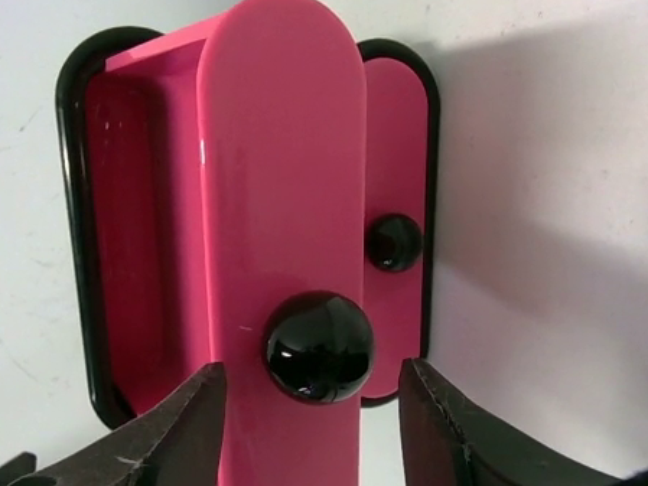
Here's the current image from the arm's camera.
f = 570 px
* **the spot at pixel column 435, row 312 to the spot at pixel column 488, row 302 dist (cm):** 5.2
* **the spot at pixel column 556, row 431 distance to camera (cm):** 23.2
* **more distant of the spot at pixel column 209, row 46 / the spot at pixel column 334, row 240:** spot at pixel column 334, row 240
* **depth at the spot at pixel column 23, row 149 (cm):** 76.4
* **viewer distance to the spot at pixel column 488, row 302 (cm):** 27.3
